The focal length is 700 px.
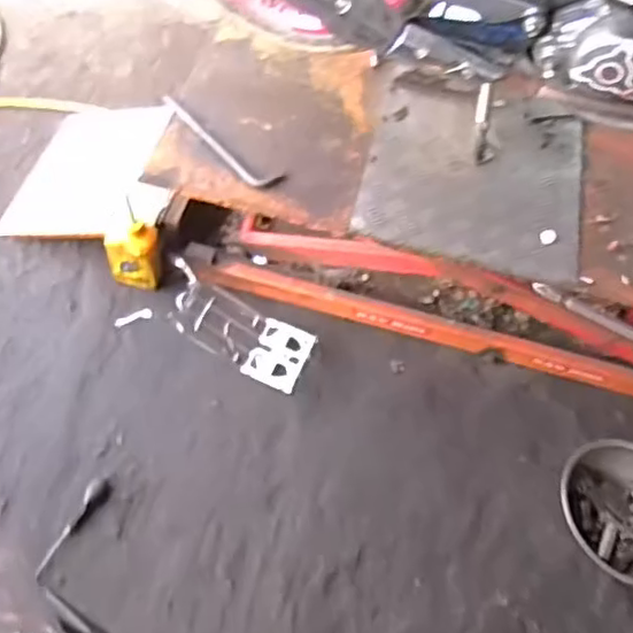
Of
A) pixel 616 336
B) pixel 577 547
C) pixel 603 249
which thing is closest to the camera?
pixel 603 249

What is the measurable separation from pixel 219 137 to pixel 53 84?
0.867m

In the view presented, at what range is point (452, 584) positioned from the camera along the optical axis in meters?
1.348

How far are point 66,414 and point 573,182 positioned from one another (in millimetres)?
1099

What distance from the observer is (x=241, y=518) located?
1.378m

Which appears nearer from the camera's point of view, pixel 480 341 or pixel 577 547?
pixel 577 547

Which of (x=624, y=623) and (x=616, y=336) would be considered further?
(x=616, y=336)

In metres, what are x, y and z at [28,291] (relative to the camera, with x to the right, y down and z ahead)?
(-0.655, -0.057, 1.556)

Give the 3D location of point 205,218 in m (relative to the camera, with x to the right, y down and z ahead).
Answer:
(-0.268, -0.235, 1.654)

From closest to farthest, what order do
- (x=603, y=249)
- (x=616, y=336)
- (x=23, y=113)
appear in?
(x=603, y=249) < (x=616, y=336) < (x=23, y=113)

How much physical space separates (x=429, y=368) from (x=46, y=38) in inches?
57.89

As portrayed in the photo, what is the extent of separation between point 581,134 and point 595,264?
0.310 m

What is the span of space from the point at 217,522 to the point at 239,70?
34.86 inches

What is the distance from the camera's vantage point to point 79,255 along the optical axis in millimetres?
1622

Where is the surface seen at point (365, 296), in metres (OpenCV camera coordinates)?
(0.109, -0.046, 1.586)

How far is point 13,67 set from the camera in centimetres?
190.9

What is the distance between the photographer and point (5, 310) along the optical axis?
5.009 ft

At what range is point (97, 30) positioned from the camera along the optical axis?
2029 mm

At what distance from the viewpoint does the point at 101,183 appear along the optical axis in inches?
65.48

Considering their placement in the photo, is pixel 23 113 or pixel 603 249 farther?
pixel 23 113

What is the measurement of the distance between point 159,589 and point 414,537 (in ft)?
1.585

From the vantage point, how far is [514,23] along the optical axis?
3.554 ft

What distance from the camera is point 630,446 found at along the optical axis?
1477 mm
